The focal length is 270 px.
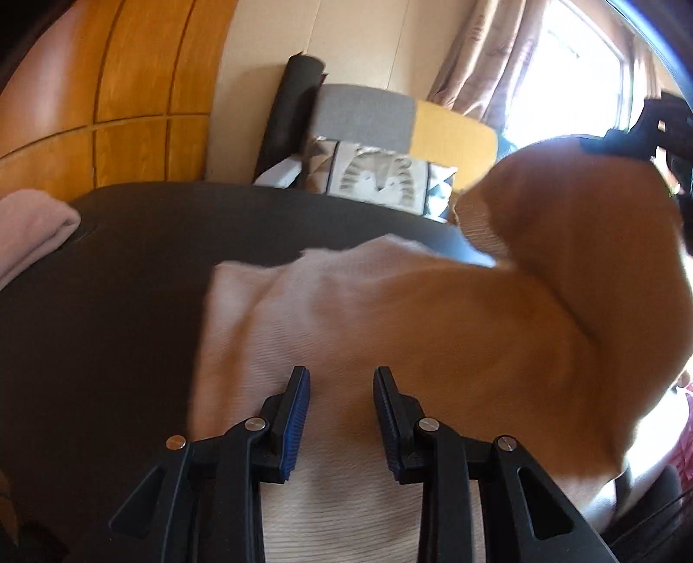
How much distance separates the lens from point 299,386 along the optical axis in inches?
3.88

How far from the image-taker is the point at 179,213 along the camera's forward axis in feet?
1.00

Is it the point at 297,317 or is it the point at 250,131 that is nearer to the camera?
the point at 297,317

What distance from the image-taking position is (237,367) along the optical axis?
12.3 cm

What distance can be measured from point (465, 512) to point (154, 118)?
3.563ft

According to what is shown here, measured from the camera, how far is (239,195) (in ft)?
1.27

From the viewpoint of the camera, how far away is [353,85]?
2.569 feet

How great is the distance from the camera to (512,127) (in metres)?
0.86

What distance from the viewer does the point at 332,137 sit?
83.8cm

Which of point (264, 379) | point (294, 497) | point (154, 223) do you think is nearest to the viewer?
point (294, 497)

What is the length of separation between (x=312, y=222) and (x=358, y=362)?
0.26 metres

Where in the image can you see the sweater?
[347,312]

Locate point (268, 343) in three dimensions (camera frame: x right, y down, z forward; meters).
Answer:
(-0.037, 0.021, 0.134)

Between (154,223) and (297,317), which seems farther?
(154,223)

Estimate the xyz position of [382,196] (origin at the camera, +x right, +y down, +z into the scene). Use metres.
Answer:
(0.135, -0.344, 0.804)

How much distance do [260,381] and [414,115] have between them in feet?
3.51

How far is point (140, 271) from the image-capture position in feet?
0.64

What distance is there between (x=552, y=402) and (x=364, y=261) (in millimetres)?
176
